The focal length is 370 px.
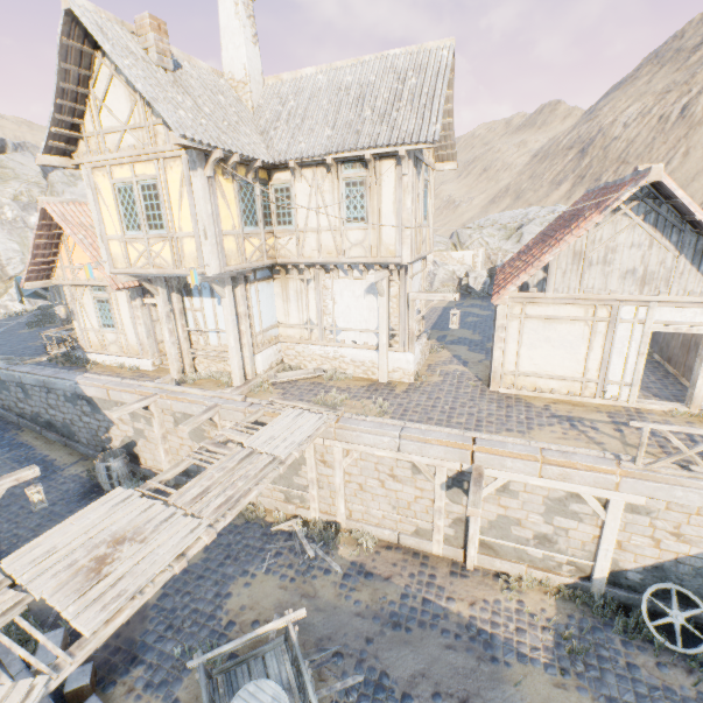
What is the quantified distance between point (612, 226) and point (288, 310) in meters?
10.0

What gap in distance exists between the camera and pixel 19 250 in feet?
118

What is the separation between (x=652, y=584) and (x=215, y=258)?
12849mm

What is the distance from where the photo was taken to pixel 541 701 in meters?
6.84

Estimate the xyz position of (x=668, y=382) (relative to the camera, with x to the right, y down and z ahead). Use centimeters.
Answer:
(1005, 100, 1187)

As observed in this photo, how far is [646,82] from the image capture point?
66.4 meters

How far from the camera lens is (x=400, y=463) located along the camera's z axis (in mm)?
9604

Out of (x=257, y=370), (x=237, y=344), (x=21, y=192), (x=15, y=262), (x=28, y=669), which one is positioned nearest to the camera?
(x=28, y=669)

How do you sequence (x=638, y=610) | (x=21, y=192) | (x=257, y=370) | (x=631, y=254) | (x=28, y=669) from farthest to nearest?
(x=21, y=192), (x=257, y=370), (x=631, y=254), (x=638, y=610), (x=28, y=669)

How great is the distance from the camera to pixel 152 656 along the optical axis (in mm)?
7772

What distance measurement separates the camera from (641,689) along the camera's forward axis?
696cm

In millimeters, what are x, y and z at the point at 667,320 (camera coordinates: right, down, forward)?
(8087, -805, 9582)

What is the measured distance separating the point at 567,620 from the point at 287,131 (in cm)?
1474

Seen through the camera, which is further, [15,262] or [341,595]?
[15,262]

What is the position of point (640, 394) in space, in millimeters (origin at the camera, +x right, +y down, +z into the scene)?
(8624, 1287, 11166)

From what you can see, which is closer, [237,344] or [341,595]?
[341,595]

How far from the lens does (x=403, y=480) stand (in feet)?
31.9

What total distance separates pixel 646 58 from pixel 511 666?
115 metres

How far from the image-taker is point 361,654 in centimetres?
768

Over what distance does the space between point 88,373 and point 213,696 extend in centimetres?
1230

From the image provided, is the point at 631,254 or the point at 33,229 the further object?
the point at 33,229

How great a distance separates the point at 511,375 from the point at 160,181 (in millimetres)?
11220

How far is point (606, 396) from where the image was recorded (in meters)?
10.6
